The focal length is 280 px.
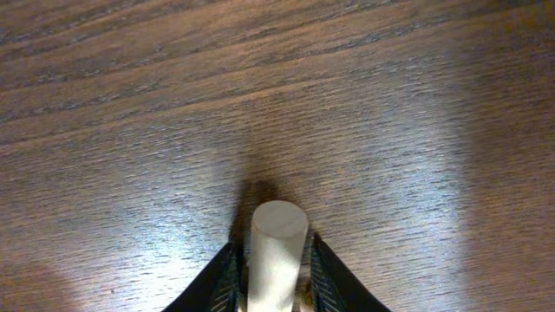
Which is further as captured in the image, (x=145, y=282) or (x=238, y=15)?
(x=145, y=282)

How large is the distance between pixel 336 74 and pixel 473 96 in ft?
0.12

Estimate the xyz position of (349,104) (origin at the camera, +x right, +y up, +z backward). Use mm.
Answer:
(19, 14, -75)

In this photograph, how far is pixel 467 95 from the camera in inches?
2.89

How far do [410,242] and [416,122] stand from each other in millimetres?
43

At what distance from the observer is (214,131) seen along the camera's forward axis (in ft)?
0.26

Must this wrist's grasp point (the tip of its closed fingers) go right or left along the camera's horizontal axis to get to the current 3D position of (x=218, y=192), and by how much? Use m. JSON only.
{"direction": "left", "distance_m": 0.018}

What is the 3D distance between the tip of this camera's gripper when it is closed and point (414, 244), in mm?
47

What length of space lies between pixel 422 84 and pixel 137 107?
7.6 cm

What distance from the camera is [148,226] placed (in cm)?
9.3

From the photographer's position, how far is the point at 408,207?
0.291 ft

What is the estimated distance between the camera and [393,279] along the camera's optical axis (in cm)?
10.3

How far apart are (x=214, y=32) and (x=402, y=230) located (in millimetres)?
83

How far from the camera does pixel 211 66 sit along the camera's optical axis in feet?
0.23

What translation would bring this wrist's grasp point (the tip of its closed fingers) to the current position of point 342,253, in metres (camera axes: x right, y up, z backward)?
(0.023, 0.000, -0.002)

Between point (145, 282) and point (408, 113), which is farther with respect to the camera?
point (145, 282)

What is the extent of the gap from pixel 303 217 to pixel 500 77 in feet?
0.21

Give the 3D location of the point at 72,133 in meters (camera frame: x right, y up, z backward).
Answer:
(-0.059, 0.007, -0.079)

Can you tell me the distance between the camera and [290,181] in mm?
85

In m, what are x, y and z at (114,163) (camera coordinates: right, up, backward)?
(-0.049, -0.002, -0.083)

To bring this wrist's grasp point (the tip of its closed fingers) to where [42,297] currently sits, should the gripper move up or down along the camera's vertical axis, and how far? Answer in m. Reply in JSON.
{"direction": "down", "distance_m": 0.022}

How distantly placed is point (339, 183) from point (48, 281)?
0.11 meters

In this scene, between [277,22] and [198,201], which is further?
[198,201]

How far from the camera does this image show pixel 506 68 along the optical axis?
0.07m

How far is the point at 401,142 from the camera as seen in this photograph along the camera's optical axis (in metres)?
0.08
